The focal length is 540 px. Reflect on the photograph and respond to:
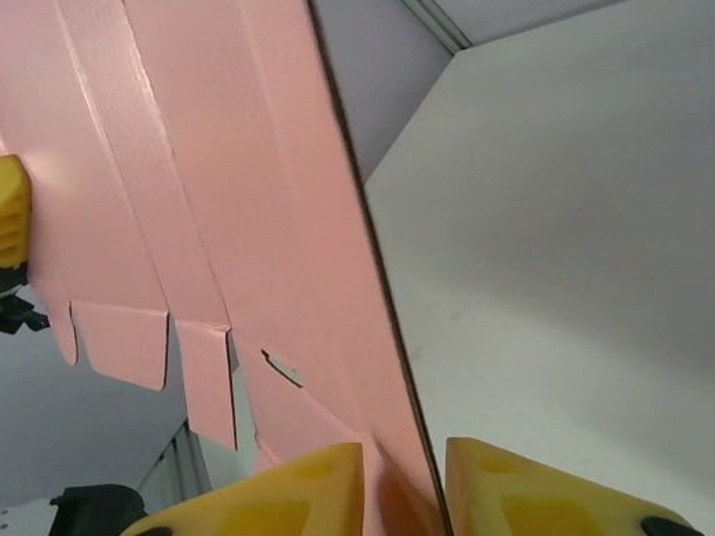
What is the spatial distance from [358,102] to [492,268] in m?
0.43

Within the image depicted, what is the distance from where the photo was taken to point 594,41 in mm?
530

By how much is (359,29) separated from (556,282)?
0.53 m

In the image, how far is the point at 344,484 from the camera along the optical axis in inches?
2.98

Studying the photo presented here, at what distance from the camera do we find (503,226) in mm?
477

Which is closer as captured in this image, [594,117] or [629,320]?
[629,320]

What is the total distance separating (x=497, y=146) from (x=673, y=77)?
0.19 metres

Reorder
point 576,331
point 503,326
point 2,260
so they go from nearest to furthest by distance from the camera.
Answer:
point 2,260, point 576,331, point 503,326

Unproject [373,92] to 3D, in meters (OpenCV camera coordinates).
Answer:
(0.024, -0.262, 0.795)

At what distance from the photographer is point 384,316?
0.266 ft

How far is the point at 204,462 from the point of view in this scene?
2.214ft

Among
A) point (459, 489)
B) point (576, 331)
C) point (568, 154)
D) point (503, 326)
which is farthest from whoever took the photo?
point (568, 154)

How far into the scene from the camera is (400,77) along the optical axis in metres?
0.80

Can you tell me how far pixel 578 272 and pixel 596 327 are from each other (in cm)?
5.2

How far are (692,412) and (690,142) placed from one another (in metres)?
0.20

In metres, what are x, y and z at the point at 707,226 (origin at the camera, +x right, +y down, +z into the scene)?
(0.217, -0.026, 0.316)

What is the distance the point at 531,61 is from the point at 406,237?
0.842ft

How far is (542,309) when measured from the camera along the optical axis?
1.264 ft

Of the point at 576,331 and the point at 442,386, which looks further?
the point at 442,386

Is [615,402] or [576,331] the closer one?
[615,402]

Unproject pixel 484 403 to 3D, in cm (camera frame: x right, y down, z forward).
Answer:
(9.1, 9.6, 38.0)

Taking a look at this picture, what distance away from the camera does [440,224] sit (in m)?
0.56

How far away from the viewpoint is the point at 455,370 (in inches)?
16.63
